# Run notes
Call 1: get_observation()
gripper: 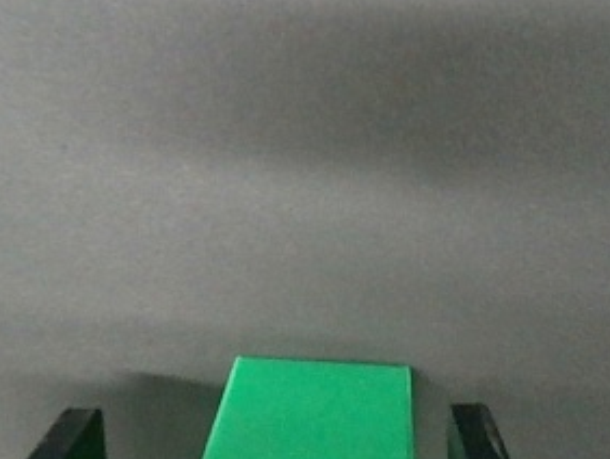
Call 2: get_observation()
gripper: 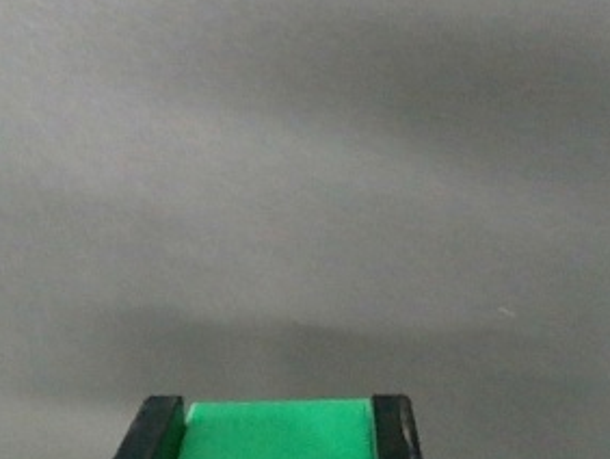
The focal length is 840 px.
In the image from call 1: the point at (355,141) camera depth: 148 mm
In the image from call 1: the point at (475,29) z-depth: 138 mm
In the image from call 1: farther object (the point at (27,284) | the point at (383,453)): The point at (27,284)
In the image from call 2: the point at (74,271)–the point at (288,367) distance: 57 mm
